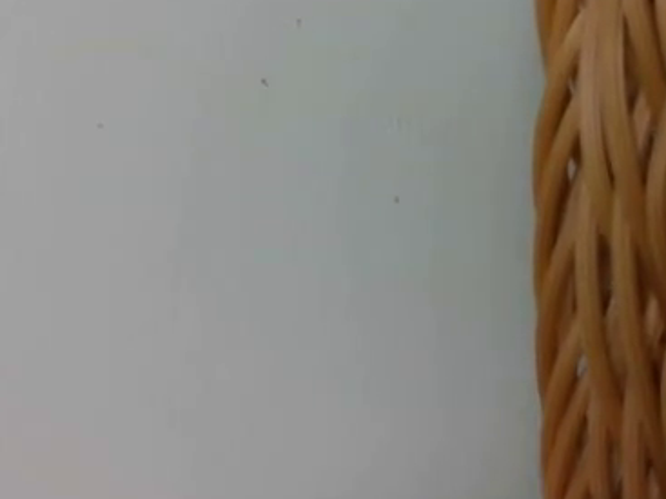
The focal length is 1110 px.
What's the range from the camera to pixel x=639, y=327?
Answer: 5.3 in
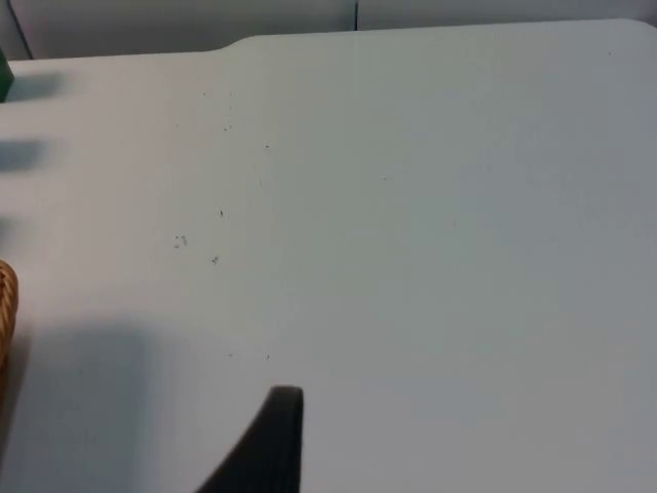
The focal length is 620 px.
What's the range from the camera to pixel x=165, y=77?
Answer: 27.4 in
